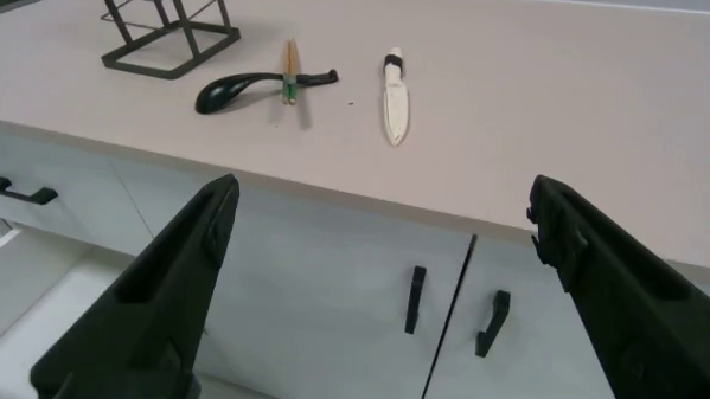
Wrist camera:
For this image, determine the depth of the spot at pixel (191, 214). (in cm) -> 9.8
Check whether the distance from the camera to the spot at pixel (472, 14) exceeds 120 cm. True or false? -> false
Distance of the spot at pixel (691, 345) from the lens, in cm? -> 6.3
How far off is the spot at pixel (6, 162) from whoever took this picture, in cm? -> 49.7
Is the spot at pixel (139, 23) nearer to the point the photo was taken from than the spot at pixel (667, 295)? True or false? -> false
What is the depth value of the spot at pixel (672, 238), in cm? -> 30.7
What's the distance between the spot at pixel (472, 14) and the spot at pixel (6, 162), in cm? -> 69.7
